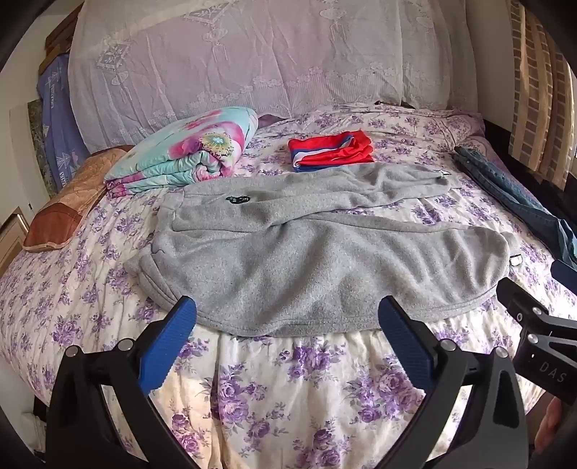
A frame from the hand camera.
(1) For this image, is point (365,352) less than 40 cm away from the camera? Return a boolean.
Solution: true
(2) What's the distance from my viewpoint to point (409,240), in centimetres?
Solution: approx. 30.6 cm
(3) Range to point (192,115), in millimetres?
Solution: approx. 755 mm
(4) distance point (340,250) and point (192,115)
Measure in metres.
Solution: approx. 0.829 m
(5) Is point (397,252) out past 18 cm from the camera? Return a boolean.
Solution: true
